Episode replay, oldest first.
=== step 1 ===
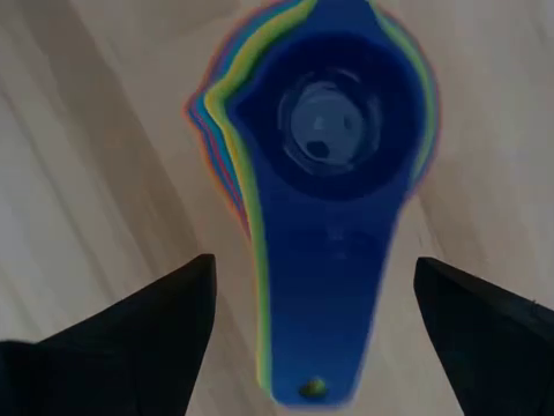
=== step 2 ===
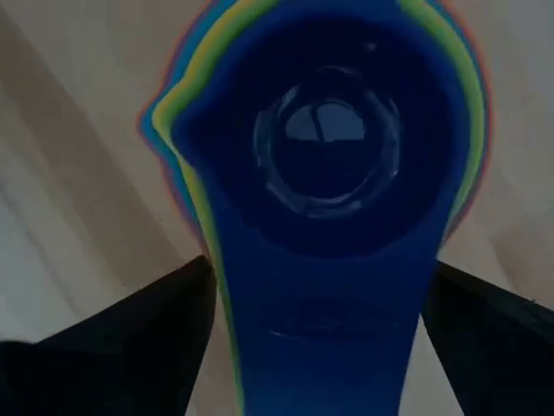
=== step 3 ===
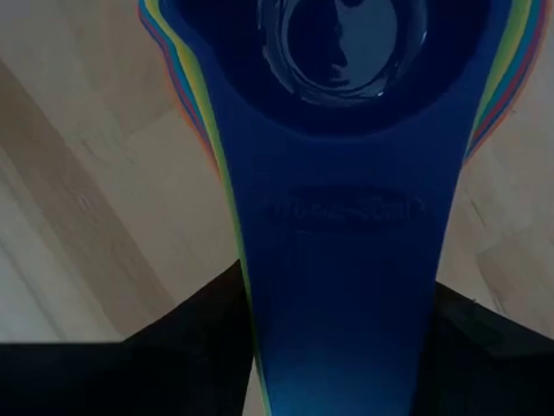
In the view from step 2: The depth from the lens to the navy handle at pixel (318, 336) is 95 millimetres.
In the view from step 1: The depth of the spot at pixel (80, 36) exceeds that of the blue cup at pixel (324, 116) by 53 millimetres.
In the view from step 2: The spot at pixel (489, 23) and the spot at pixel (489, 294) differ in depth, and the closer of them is the spot at pixel (489, 294).
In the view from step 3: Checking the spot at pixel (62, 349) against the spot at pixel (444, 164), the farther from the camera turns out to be the spot at pixel (444, 164).
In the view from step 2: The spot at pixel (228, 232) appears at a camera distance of 90 millimetres.
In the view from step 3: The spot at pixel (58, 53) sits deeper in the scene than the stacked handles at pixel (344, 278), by 72 millimetres.
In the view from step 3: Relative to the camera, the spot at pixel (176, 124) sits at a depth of 143 millimetres.
